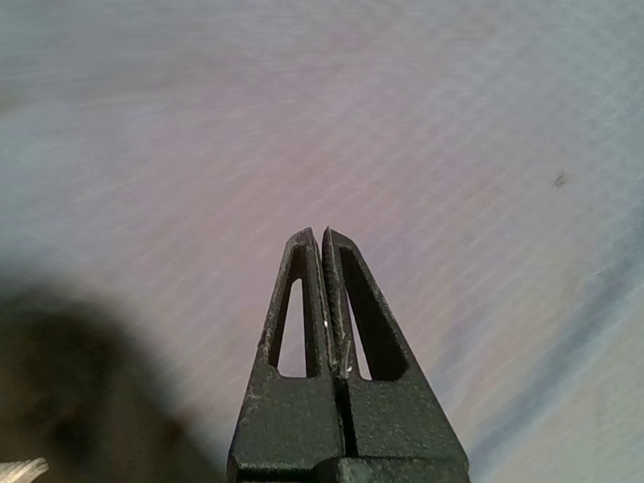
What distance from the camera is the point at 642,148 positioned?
212 millimetres

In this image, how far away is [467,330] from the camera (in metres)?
0.211

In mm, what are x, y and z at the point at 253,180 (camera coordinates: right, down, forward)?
(-28, -25, 173)

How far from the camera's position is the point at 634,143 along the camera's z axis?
0.211 meters

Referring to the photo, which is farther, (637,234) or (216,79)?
(637,234)

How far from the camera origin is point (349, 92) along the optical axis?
0.177 m

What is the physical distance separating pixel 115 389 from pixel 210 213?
3.39 inches

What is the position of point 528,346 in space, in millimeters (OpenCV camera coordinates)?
(101, 52, 221)

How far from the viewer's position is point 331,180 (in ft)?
0.596

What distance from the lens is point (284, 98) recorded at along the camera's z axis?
0.558 feet

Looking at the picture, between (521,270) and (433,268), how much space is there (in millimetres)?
44

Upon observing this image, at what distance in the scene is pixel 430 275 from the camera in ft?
0.659

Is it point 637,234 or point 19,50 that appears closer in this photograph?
point 19,50

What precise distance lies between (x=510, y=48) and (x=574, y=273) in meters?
0.108

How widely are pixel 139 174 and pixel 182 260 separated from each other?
38mm

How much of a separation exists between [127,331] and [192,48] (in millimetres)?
116

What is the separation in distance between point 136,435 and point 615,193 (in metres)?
0.245

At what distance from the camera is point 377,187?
18.7cm

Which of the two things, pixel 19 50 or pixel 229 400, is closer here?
pixel 19 50

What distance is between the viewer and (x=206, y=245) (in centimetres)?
17.4

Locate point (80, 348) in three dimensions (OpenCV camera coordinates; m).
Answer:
(-0.100, 0.044, 0.168)
